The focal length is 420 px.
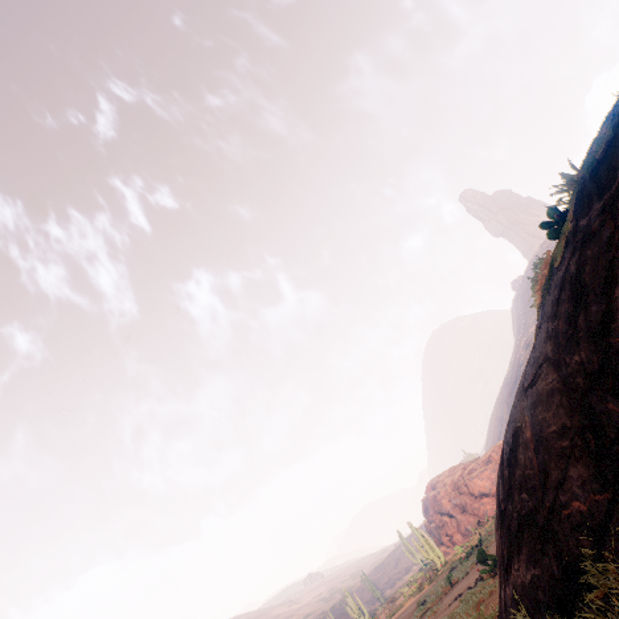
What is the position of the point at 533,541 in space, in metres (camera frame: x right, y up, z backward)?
(1.87, -1.95, -3.54)

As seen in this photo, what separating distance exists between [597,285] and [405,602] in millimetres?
25501

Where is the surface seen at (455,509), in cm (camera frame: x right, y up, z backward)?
(1134, -1569, -3279)

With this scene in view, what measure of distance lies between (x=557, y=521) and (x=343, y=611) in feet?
244

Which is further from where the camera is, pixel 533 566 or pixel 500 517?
pixel 500 517

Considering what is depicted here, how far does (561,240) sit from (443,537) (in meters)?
34.9

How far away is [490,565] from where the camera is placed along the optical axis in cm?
1032

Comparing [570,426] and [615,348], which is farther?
[570,426]

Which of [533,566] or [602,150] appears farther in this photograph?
[602,150]

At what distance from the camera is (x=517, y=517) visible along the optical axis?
3.83m

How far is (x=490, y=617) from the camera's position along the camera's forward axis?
18.4 feet

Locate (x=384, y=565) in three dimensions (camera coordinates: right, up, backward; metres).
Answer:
(12.57, -43.52, -70.49)

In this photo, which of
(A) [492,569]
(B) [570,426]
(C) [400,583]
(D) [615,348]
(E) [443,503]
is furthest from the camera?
(C) [400,583]

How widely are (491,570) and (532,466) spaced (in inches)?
327

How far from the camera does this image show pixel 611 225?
3487 millimetres

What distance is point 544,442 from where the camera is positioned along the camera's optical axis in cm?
366

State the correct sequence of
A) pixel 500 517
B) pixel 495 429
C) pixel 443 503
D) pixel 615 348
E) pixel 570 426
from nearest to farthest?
1. pixel 615 348
2. pixel 570 426
3. pixel 500 517
4. pixel 443 503
5. pixel 495 429

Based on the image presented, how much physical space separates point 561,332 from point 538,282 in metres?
1.19

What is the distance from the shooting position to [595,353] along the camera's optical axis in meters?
3.27

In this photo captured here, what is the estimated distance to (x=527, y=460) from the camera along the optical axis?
385 cm

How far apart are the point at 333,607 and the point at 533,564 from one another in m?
75.9

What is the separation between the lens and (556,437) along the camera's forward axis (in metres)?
3.52

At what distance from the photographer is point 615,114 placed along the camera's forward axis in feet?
12.5
